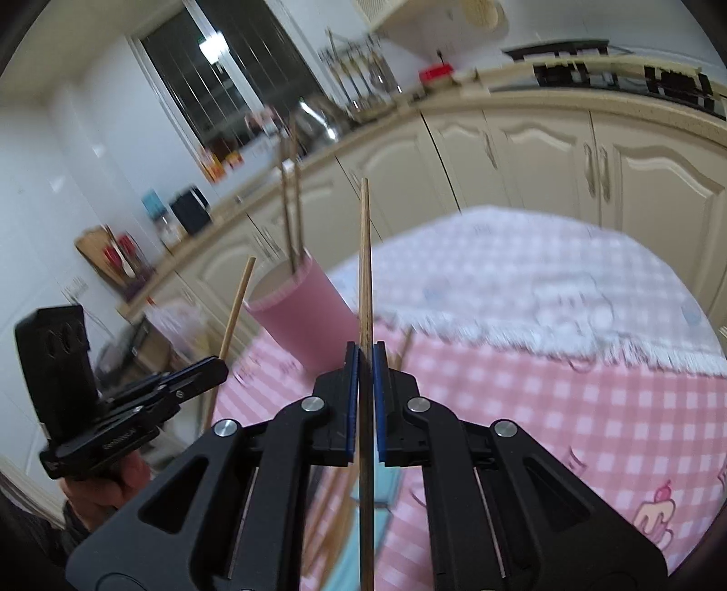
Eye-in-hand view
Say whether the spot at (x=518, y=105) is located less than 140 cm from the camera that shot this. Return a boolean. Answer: true
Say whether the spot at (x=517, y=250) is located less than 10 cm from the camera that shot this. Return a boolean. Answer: false
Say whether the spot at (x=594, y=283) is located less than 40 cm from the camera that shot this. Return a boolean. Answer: true
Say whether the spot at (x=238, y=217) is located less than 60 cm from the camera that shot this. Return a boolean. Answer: false
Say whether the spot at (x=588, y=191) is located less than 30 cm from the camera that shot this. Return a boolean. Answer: false
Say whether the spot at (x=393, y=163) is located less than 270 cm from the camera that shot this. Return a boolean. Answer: true
